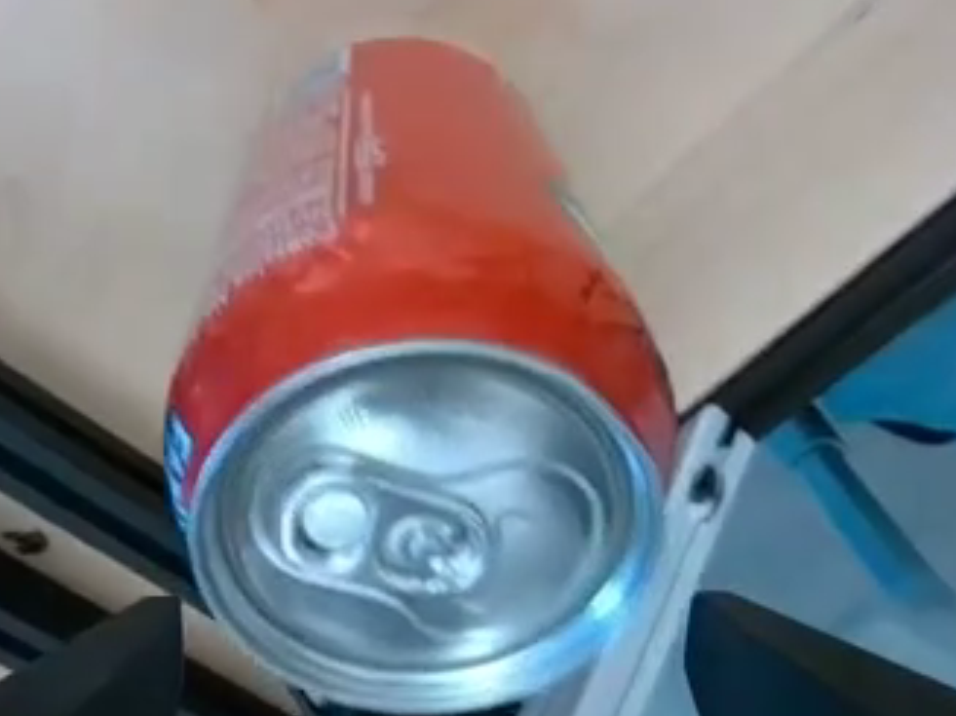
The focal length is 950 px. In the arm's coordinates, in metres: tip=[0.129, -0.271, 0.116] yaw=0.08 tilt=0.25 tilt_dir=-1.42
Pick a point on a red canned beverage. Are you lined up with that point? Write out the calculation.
Red canned beverage: pixel (410, 442)
Spot straight below the gripper: (439, 595)
Offset right in the image: about -0.004 m
Offset up in the image: about 0.021 m
Image right, in the arm's axes = (cos(yaw), sin(yaw)) = (cos(0.08), sin(0.08)) = (0.997, 0.080)
Image up, in the arm's axes = (-sin(yaw), cos(yaw)) = (-0.080, 0.997)
Move = offset right * image right + offset up * image up = -0.004 * (0.997, 0.080) + 0.021 * (-0.080, 0.997) = (-0.006, 0.021) m
Goal = tip + move = (0.129, -0.271) + (-0.006, 0.021) = (0.123, -0.250) m
Length of the move = sqrt((-0.006)^2 + 0.021^2) = 0.022 m
Lined up (within 0.02 m)? 0.022 >= 0.02, so no
